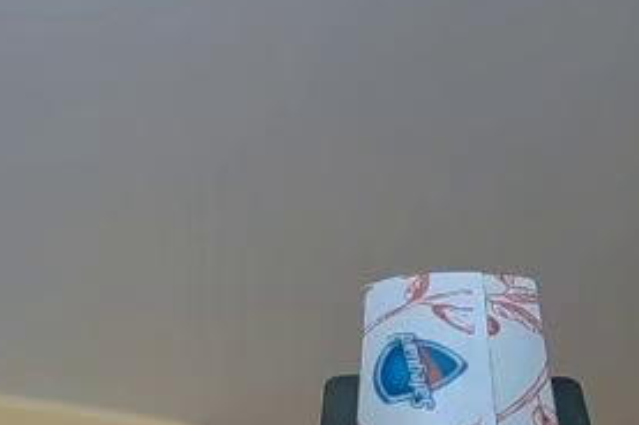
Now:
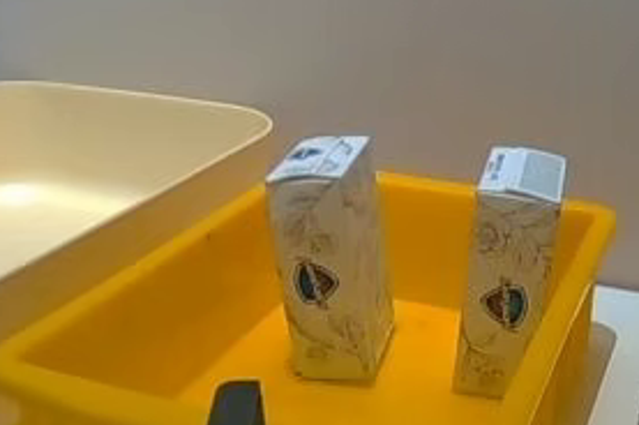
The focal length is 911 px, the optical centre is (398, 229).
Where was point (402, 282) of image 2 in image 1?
out of view
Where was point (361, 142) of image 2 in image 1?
out of view
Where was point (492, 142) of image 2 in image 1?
out of view
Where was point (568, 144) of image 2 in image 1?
out of view
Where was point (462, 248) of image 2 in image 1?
out of view
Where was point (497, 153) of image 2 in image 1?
out of view
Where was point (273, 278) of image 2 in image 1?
out of view
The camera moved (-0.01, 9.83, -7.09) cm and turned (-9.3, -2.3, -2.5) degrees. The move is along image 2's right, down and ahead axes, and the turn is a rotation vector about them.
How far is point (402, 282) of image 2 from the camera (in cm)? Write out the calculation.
Same point in image 1: out of view, so can't triangulate
Estimated depth: about 49.3 cm
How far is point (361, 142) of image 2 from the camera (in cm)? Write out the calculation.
Same point in image 1: out of view, so can't triangulate
Estimated depth: about 42.0 cm
